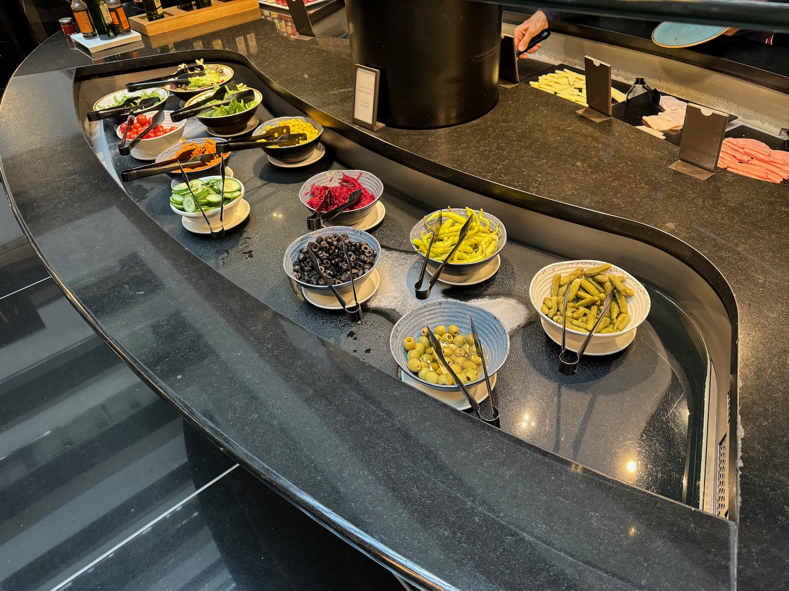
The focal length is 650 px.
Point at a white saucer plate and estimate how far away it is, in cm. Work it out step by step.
Position in the image: (593, 343)
Edge pixels: (545, 333), (628, 345)
Apparent size = sqrt((628 - 545)**2 + (345 - 333)**2) = 84 px
Actual size ~ 16.0 cm
Depth = focal length * actual size / apparent size = 650 * 16.0 / 84 = 123.8 cm
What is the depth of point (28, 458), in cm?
171.4
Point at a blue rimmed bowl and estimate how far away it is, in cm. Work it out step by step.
Position in the image: (458, 318)
Edge pixels: (392, 329), (509, 337)
Apparent size = sqrt((509 - 392)**2 + (337 - 329)**2) = 117 px
Actual size ~ 22.2 cm
Depth = focal length * actual size / apparent size = 650 * 22.2 / 117 = 123.3 cm
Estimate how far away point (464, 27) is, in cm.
152.9
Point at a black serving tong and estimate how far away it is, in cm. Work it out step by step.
Position in the image: (486, 375)
Edge pixels: (472, 316), (496, 426)
Apparent size = sqrt((496 - 472)**2 + (426 - 316)**2) = 113 px
Actual size ~ 19.5 cm
Depth = focal length * actual size / apparent size = 650 * 19.5 / 113 = 112.2 cm
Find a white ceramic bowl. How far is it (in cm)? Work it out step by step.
Position in the image: (577, 337)
Edge pixels: (528, 288), (639, 324)
Apparent size = sqrt((639 - 528)**2 + (324 - 288)**2) = 117 px
Actual size ~ 22.4 cm
Depth = focal length * actual size / apparent size = 650 * 22.4 / 117 = 124.4 cm
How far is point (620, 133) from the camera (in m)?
1.607
